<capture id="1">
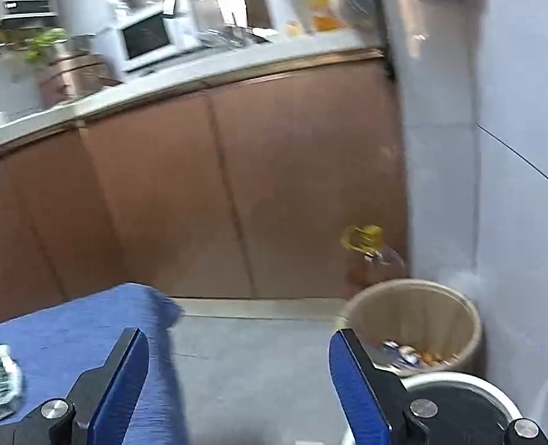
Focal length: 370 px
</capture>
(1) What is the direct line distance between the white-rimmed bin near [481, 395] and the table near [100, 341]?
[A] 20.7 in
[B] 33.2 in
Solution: [A]
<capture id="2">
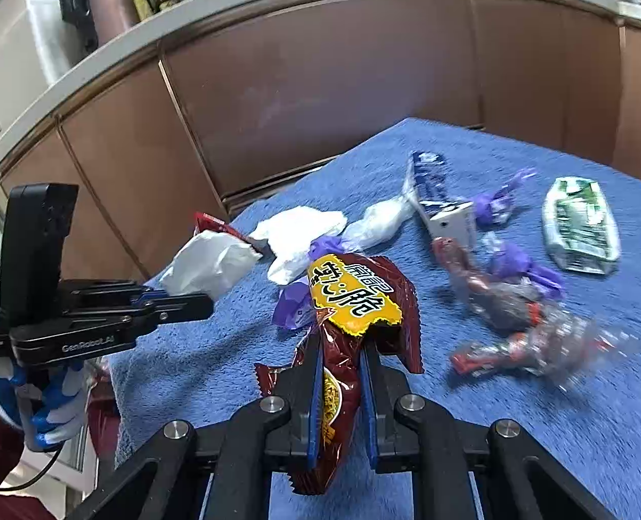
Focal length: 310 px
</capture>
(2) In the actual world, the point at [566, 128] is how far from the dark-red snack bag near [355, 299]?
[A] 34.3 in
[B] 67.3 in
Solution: [A]
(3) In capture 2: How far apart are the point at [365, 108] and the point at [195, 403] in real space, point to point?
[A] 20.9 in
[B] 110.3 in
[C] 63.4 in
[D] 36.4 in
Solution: [A]
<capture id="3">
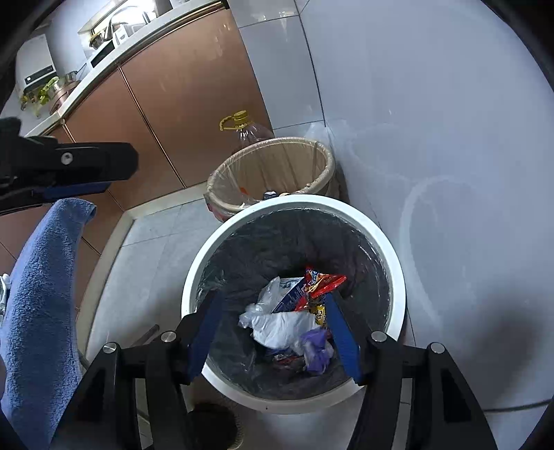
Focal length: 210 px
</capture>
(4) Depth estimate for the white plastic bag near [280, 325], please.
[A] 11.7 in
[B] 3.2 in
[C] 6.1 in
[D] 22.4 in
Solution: [A]
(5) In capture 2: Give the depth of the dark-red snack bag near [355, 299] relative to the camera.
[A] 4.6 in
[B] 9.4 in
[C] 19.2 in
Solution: [A]
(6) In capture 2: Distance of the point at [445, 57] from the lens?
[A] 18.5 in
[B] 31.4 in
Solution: [A]
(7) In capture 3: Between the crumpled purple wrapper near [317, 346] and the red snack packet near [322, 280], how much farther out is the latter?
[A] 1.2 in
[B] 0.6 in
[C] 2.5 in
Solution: [C]
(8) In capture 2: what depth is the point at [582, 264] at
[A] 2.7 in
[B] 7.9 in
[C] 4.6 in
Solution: [B]
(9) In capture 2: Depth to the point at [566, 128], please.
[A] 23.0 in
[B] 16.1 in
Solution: [A]
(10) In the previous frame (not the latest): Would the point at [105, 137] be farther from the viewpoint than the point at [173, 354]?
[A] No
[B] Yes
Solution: [B]
